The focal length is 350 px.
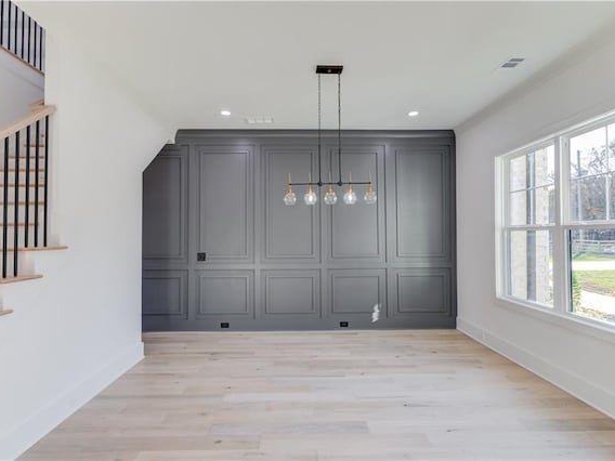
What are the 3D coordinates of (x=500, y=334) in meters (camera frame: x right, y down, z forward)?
(2.18, 1.18, 3.96)

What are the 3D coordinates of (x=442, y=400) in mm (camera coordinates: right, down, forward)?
(1091, 1383, 2830)

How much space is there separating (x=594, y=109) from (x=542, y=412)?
234 centimetres

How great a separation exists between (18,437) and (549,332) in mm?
4164

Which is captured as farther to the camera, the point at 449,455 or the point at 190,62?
the point at 190,62

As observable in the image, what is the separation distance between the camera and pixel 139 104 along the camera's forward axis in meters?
3.63

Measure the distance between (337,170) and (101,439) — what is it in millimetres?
3969

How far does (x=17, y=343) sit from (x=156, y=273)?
105 inches

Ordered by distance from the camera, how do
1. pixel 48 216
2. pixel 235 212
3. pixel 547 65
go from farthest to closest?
pixel 235 212 → pixel 547 65 → pixel 48 216

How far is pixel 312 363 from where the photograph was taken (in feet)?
12.0

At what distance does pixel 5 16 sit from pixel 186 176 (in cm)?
328

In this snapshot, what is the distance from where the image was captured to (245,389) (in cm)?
304

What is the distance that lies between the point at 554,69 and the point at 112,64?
149 inches

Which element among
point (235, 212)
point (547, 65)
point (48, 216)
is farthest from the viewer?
point (235, 212)

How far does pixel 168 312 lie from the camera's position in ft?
15.7

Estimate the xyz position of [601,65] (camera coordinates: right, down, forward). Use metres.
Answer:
(2.20, -1.24, 2.64)

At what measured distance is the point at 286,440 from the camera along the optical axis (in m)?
2.27

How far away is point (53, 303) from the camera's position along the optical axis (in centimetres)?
245

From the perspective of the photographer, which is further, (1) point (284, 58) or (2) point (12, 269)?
(1) point (284, 58)

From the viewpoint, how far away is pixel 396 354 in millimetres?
3930

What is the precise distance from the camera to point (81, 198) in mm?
2795

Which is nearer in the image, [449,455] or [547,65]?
[449,455]

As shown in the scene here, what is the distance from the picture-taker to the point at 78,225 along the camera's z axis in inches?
109
